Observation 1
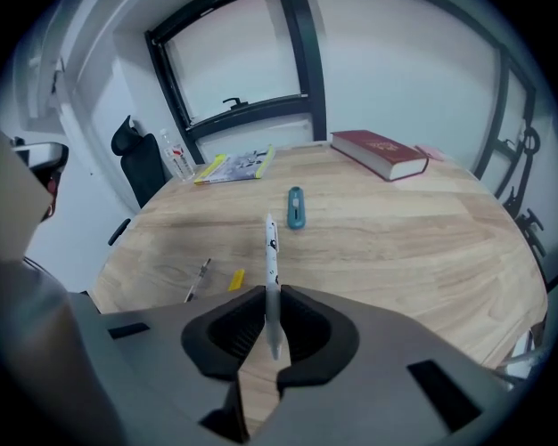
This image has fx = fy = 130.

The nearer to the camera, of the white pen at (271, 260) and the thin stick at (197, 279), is the white pen.
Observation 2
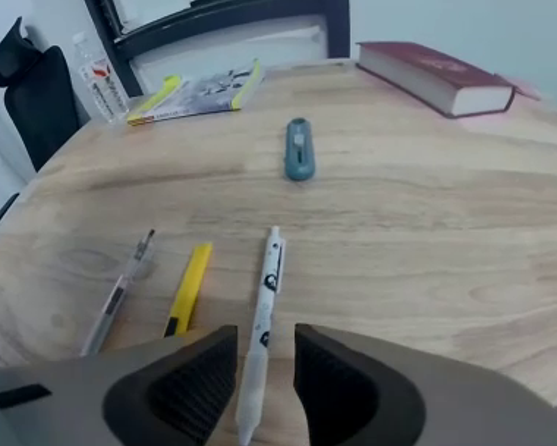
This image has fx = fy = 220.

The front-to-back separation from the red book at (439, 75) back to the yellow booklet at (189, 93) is 158 mm.
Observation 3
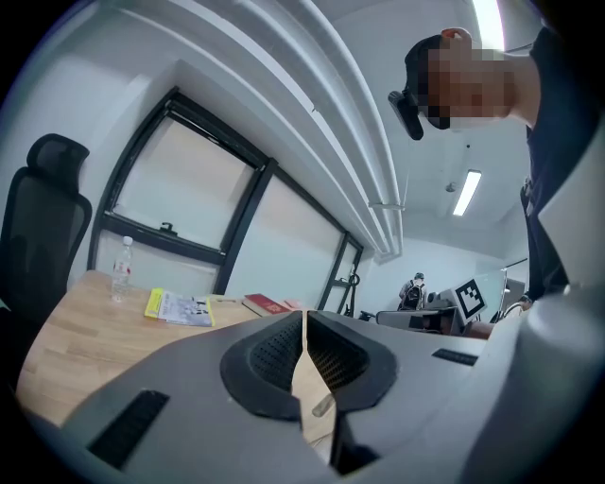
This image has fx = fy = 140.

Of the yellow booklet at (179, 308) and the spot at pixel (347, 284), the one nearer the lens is the yellow booklet at (179, 308).
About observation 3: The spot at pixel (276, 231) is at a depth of 1405 mm.
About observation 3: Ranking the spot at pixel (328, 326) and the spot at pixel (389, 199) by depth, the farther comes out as the spot at pixel (389, 199).
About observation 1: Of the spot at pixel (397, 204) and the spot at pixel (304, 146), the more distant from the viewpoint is the spot at pixel (304, 146).
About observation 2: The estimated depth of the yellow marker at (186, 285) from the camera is 155 mm.
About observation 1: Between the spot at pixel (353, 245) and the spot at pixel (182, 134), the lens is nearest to the spot at pixel (353, 245).
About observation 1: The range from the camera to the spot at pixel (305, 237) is 207 mm.
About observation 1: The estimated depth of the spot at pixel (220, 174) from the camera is 402 mm.
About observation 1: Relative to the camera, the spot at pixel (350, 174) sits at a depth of 302 mm.
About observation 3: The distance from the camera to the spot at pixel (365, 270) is 2946 mm.
